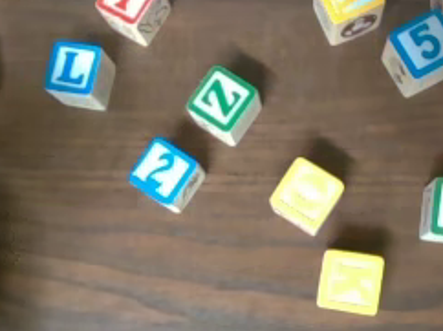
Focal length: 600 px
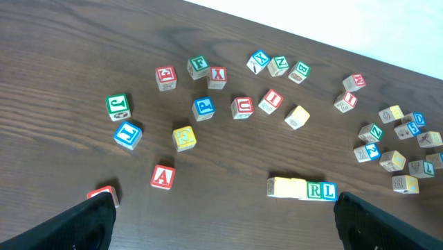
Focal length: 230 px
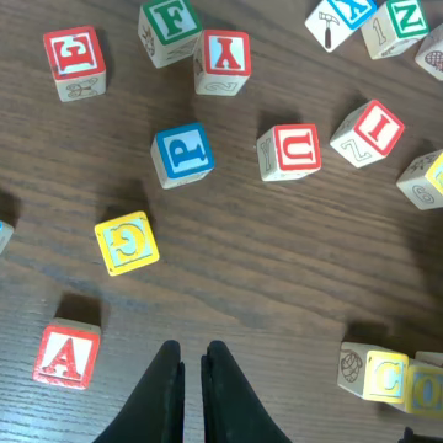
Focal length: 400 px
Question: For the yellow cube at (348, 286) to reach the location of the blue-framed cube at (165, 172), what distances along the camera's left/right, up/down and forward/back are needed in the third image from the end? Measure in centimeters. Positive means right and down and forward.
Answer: -9.5, -6.1, 2.2

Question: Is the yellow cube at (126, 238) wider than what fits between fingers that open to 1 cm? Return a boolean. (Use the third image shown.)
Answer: True

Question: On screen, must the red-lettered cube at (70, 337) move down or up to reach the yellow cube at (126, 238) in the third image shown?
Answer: up

